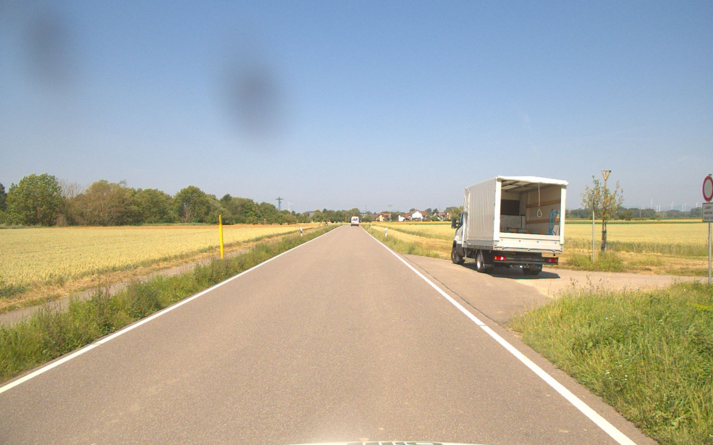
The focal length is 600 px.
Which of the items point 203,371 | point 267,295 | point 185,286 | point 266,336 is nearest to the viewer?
point 203,371

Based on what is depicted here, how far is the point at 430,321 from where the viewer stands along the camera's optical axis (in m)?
9.11

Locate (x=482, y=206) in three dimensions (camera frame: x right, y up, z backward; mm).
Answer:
(4077, 506, -19472)

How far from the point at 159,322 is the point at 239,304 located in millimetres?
2005

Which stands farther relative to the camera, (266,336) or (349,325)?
(349,325)

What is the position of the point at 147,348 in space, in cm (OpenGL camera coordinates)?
(-260, -150, -752)

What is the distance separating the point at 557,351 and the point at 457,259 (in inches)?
647

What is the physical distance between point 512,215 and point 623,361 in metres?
16.4

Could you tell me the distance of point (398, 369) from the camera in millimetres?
6254

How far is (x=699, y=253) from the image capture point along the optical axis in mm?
35752

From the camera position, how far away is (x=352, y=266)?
1982cm

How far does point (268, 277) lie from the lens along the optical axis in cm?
1671

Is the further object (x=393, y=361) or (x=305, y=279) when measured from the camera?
(x=305, y=279)

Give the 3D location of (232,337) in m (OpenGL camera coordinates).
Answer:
(-1.65, -1.47, -8.04)

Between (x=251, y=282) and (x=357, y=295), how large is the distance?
4333mm

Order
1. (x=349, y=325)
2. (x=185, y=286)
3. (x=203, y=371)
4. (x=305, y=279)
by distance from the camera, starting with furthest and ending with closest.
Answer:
(x=305, y=279) > (x=185, y=286) > (x=349, y=325) > (x=203, y=371)

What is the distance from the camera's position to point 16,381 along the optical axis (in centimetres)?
630

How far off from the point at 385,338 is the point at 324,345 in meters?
0.91

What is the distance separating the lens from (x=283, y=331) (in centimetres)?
838

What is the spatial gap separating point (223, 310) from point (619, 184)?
24.8 meters

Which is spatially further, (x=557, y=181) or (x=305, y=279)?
(x=557, y=181)

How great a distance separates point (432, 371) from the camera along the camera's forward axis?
618 centimetres

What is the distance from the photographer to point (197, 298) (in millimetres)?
12781
